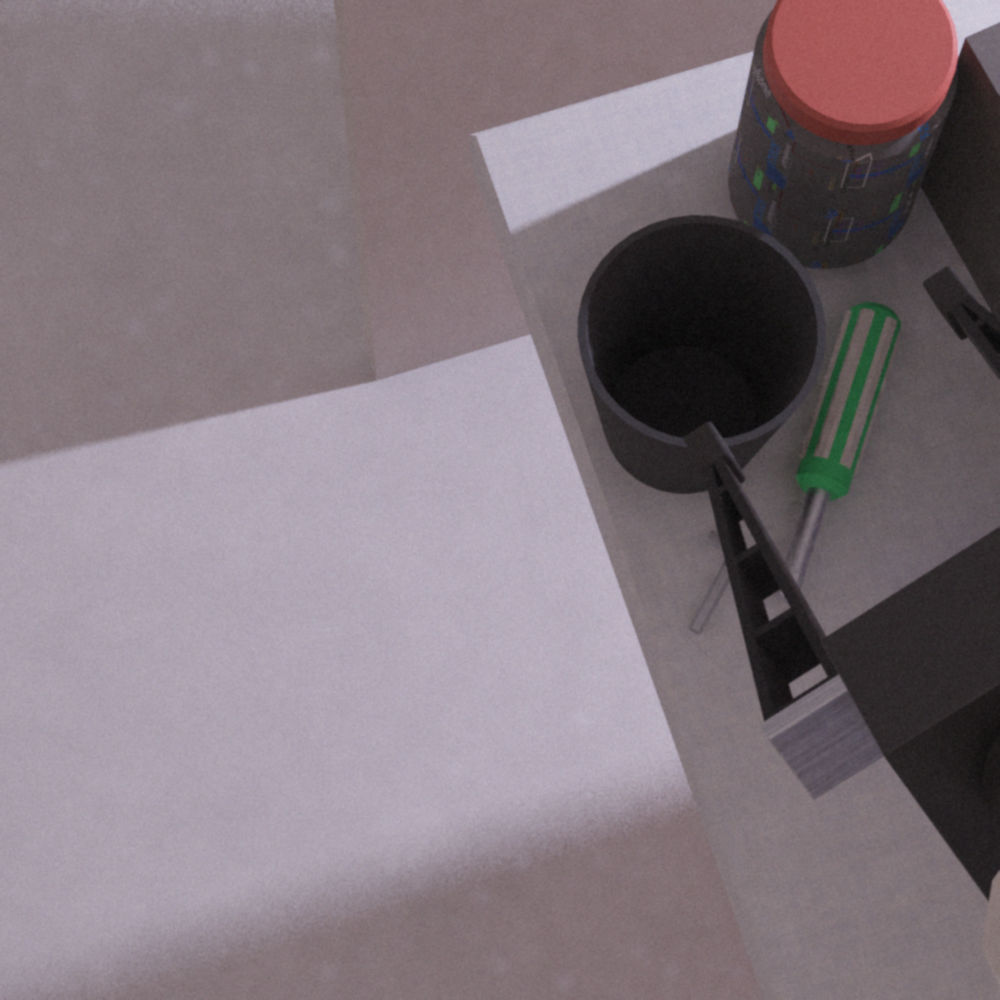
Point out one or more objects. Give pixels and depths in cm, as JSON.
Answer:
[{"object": "jar", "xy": [841, 123], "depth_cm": 98.9}, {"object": "hex key", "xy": [712, 592], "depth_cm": 106.4}]

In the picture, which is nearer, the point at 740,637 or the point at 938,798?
the point at 938,798

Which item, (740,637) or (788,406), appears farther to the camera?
(740,637)

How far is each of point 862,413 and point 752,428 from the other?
0.141 ft

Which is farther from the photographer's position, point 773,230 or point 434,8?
point 434,8

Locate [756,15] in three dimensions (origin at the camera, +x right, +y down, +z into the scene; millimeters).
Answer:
(135, -256, 1507)

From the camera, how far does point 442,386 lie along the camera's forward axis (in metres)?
1.847

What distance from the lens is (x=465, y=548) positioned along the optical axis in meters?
1.814

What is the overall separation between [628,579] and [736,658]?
50 millimetres

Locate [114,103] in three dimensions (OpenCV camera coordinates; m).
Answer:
(-0.257, -0.264, 1.904)

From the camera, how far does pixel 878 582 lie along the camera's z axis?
1.071 metres

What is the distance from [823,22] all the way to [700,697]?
9.85 inches

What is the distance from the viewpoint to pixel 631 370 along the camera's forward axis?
109.1 cm

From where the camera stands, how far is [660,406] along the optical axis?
1.087 metres

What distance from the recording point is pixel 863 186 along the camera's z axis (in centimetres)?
102.8

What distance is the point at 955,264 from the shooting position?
3.642ft

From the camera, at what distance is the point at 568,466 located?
1.832 m

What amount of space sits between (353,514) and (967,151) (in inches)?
32.41
